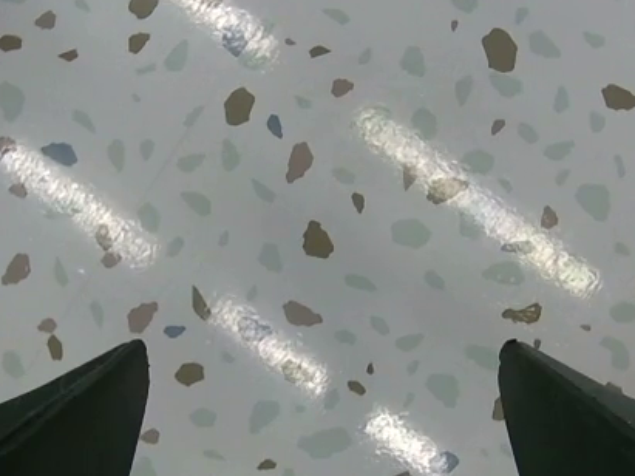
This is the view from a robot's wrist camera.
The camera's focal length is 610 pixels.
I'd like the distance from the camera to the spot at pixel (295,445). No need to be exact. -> 32 centimeters
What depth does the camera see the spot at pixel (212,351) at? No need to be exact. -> 32 centimeters
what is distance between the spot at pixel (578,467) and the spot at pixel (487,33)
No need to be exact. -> 24 centimeters
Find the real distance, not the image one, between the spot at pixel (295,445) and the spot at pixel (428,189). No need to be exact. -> 15 centimeters
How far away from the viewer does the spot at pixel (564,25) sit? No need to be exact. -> 29 centimeters
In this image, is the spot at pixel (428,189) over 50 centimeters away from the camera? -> no
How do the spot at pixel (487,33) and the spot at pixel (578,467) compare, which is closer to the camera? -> the spot at pixel (578,467)
